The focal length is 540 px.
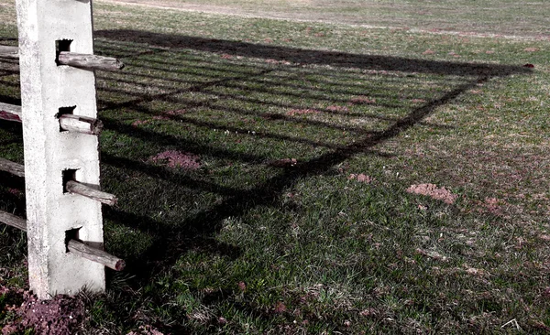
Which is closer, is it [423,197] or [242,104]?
[423,197]

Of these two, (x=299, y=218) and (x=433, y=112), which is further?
(x=433, y=112)

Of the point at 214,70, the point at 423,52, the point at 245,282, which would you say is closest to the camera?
the point at 245,282

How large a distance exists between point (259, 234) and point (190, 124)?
13.2 feet

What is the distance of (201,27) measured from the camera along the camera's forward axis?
971 inches

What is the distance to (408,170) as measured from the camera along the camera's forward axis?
6.88 m

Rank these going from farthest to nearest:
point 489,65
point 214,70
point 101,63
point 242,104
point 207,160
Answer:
point 489,65, point 214,70, point 242,104, point 207,160, point 101,63

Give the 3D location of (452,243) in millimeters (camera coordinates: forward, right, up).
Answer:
(4840, 1596, -681)

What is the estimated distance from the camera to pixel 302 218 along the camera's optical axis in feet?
16.9

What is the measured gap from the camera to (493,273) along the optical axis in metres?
4.36

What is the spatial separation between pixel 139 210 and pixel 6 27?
57.2ft

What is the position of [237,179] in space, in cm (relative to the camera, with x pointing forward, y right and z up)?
(609, -42, -14)

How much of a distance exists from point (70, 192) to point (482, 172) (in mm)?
5432

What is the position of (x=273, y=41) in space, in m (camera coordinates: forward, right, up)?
(21.31, -0.05, 5.00)

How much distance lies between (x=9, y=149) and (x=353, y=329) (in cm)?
488

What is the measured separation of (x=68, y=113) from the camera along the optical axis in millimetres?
3121

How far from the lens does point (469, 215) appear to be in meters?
5.51

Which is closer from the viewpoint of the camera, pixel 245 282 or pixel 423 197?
pixel 245 282

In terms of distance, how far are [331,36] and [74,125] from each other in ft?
73.0

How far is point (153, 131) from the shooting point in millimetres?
7848

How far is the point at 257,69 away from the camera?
46.8 ft

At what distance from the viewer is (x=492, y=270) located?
4398 mm

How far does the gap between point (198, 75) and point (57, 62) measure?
386 inches
